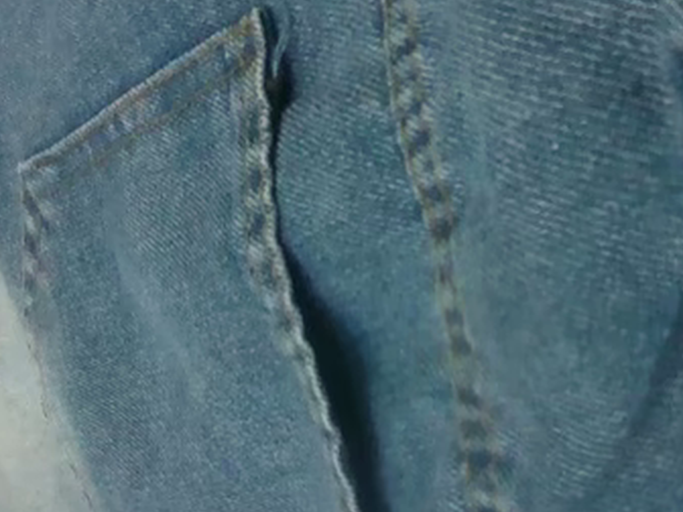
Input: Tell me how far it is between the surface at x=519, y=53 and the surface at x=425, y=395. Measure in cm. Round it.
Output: around 6 cm
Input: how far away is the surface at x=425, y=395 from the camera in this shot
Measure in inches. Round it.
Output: around 7 in
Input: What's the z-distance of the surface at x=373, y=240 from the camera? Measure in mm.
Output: around 180 mm
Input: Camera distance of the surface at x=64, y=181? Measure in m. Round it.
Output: around 0.26 m
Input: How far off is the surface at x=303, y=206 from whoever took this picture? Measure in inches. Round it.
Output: around 7 in
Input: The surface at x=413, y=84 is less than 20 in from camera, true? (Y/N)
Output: Y
